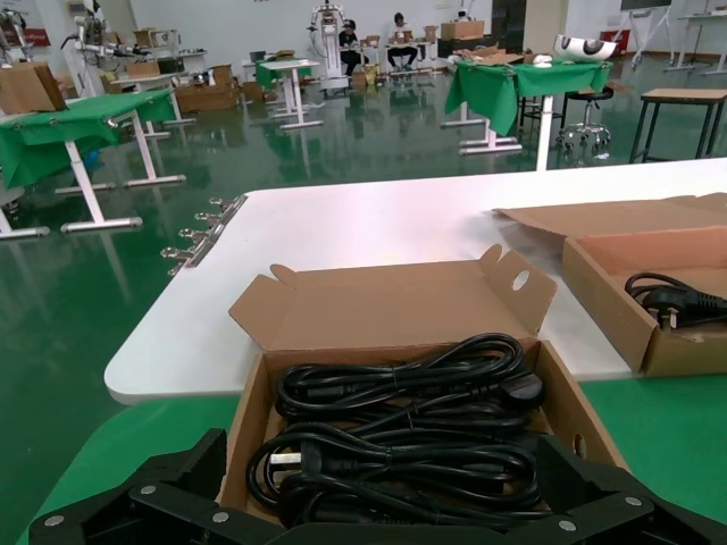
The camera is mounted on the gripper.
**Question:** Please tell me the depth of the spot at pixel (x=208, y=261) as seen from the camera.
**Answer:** 62.8 cm

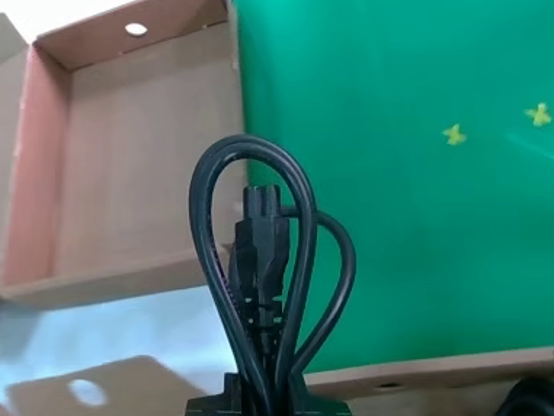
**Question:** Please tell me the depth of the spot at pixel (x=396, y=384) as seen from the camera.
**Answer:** 31.7 cm

